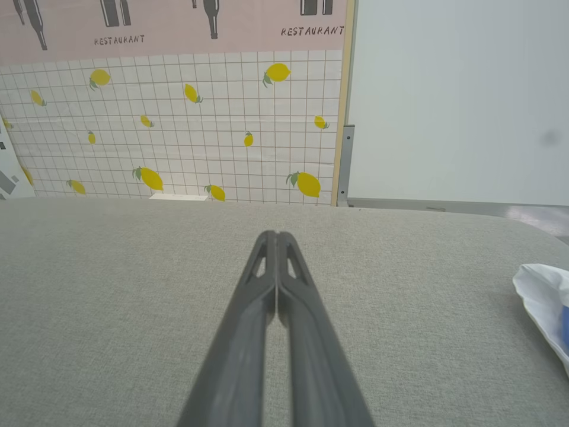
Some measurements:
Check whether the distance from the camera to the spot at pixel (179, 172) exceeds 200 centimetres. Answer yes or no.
no

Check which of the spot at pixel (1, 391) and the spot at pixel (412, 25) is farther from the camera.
the spot at pixel (412, 25)

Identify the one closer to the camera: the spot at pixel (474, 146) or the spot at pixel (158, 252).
the spot at pixel (158, 252)

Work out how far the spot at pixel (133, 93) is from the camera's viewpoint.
94.5 centimetres

